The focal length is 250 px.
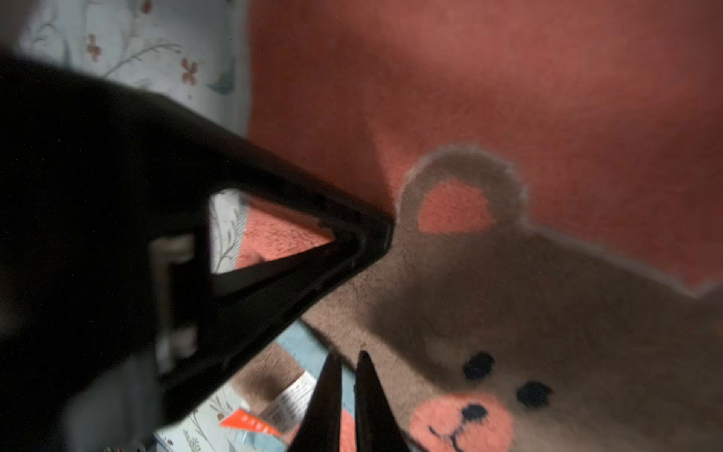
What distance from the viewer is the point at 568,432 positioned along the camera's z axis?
0.286 ft

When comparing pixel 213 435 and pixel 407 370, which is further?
pixel 213 435

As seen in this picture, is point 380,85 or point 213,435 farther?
point 213,435

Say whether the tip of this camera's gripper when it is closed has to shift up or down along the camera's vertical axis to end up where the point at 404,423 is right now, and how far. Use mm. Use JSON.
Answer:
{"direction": "down", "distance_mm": 36}

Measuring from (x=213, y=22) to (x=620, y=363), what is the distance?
0.190 m

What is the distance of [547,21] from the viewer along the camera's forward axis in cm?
6.7

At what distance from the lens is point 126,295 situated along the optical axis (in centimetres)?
4.3

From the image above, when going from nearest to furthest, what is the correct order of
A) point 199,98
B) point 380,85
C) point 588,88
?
point 588,88 < point 380,85 < point 199,98

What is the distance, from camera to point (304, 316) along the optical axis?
0.127 metres

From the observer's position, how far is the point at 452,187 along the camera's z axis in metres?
0.086

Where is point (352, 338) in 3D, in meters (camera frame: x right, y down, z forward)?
(0.002, 0.051, 0.117)

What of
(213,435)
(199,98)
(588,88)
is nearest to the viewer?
(588,88)

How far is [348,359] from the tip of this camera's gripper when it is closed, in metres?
0.030

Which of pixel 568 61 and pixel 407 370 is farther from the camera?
pixel 407 370

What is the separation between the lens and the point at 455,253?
91 millimetres

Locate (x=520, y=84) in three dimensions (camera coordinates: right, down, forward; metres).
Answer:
(0.049, -0.036, 0.072)

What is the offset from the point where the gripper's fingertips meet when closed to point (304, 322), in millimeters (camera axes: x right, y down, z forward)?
(-22, -2, 34)

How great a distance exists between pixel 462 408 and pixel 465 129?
101 millimetres

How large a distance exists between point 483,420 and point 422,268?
6.2cm

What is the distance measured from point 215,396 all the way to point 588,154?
0.790 ft

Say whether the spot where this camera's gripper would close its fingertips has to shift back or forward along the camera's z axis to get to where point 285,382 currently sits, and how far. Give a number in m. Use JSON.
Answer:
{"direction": "forward", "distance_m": 0.043}

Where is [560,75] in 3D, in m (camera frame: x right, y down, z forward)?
(0.057, -0.036, 0.068)

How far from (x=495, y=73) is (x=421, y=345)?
0.305ft

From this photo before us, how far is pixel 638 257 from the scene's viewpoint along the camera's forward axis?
0.230 ft

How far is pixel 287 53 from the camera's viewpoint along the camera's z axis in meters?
0.100

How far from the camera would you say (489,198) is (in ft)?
0.269

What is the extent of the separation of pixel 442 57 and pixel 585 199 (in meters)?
0.057
